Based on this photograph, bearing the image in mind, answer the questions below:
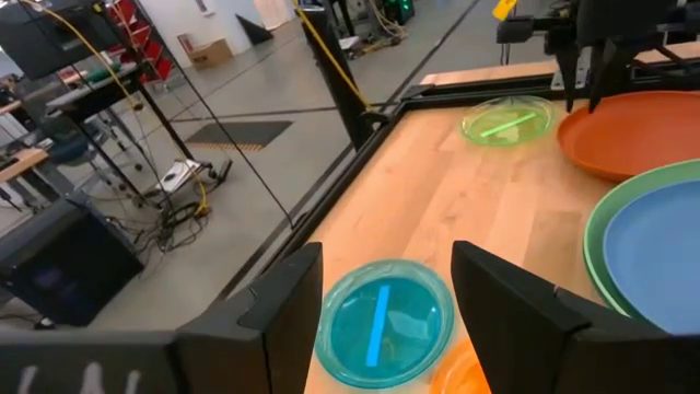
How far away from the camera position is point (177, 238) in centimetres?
241.1

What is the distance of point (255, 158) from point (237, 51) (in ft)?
14.221

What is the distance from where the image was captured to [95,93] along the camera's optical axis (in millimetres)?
2258

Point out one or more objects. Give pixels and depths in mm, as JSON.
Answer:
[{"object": "lime plate", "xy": [505, 120], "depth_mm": 602}]

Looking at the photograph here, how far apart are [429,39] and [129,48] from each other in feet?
9.187

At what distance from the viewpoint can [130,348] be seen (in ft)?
0.113

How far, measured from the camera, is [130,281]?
2.188 meters

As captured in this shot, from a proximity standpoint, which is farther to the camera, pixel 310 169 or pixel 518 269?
pixel 310 169

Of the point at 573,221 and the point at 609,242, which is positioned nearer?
the point at 609,242

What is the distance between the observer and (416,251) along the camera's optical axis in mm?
448

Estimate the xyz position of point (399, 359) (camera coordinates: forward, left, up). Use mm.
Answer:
(342, -45, -154)

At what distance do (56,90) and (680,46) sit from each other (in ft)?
14.143

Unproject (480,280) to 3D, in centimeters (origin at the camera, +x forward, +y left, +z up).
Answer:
(8.5, -3.1, -1.9)

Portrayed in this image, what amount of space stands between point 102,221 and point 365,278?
2.194m

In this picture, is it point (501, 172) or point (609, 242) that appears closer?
point (609, 242)

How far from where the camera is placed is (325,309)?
41.8 centimetres

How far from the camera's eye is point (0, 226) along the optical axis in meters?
2.953

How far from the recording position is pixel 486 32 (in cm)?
340.2
